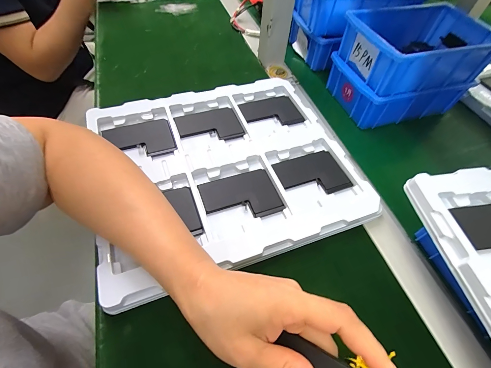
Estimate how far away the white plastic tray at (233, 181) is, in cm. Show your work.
Edge pixels: (98, 298), (379, 196)
True size ~ 39.4 cm
Apparent size = sqrt((379 - 98)**2 + (298 - 196)**2) = 299 px
Focal length ~ 260 px
Distance from the camera = focal length * true size / apparent size = 260 * 39.4 / 299 = 34.3 cm
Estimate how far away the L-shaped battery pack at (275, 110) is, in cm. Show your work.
Edge pixels: (238, 105), (304, 120)
True size ~ 10.7 cm
Apparent size = sqrt((304 - 238)**2 + (120 - 105)**2) = 68 px
Distance from the camera = focal length * true size / apparent size = 260 * 10.7 / 68 = 40.9 cm
